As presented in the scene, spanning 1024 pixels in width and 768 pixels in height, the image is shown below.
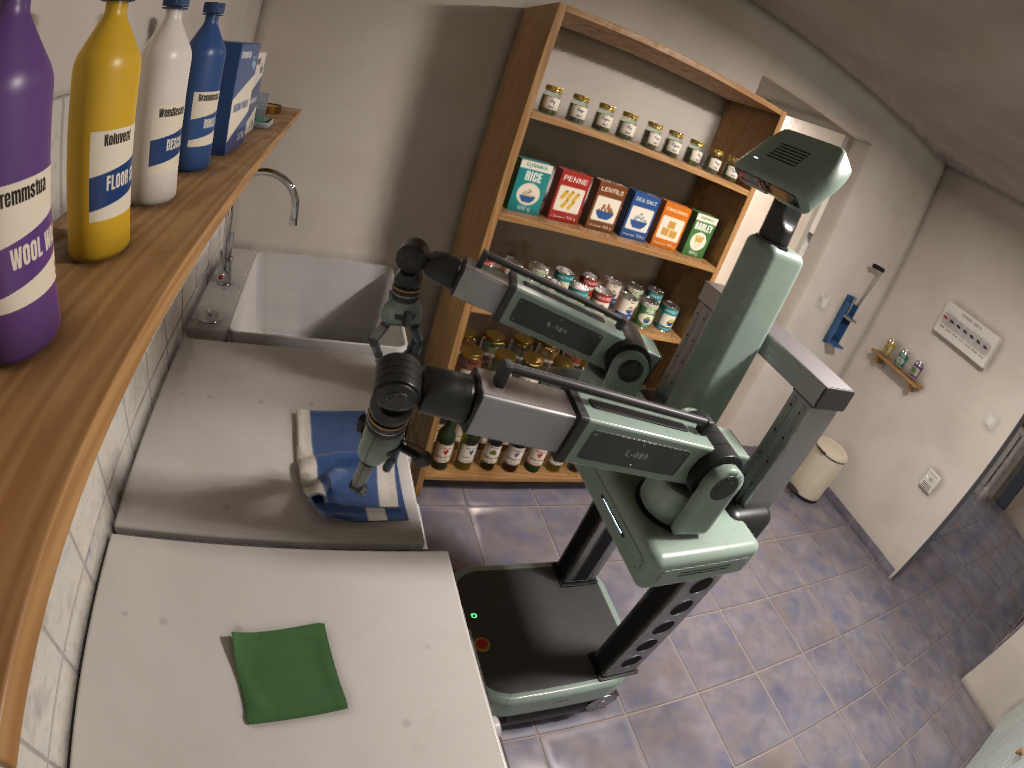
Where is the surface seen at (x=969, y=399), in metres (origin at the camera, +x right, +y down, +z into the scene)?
(2.539, 0.086, 2.162)

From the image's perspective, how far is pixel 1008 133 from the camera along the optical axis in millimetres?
1190

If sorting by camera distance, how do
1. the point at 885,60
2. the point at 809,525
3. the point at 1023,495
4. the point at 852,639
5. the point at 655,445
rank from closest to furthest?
the point at 655,445 → the point at 885,60 → the point at 852,639 → the point at 809,525 → the point at 1023,495

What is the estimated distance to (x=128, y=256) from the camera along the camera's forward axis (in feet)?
1.326

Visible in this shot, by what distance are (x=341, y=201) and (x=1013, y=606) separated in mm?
5159

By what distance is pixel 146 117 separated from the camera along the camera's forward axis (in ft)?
1.458

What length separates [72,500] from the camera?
0.210 m

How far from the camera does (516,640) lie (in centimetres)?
140.4

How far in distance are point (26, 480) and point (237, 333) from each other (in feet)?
3.684

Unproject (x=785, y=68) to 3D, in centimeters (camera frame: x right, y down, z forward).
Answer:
(114.5, -132.1, 173.4)

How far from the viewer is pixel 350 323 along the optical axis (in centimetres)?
187.5

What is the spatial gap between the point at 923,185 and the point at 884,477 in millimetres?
1784

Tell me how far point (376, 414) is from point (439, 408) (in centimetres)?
8.7

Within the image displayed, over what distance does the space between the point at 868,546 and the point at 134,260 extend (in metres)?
3.628

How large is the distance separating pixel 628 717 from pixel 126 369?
70.55 inches

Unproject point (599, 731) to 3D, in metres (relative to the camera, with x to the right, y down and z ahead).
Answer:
(0.285, 1.131, 1.449)

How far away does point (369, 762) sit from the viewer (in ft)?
1.778

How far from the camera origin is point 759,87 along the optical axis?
3.270 m

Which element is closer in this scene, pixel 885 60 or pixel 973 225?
pixel 885 60

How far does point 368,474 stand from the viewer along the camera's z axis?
767 millimetres

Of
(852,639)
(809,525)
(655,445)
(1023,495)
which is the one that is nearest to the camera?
(655,445)

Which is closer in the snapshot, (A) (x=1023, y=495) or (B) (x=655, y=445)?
(B) (x=655, y=445)

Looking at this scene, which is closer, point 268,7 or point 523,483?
point 268,7
